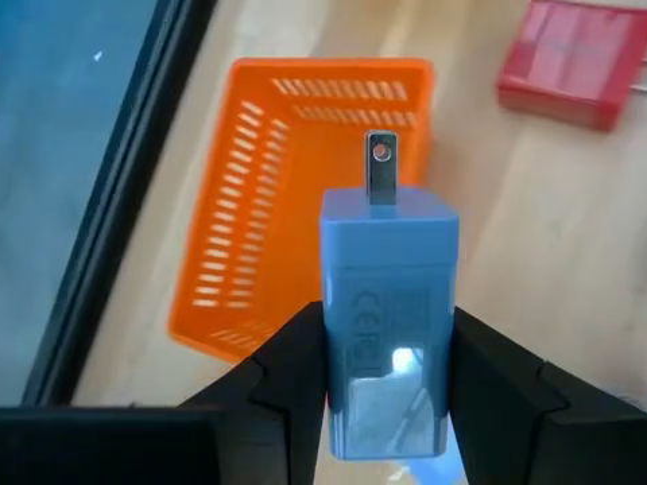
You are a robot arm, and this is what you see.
From the image, the width of the lilac-blue plug block located at (387, 317) is estimated at 26 mm.
At its longest, the lilac-blue plug block located at (387, 317) measures roughly 74 mm.
The camera sees the orange bin located at (297, 202) at a depth of 270 mm.
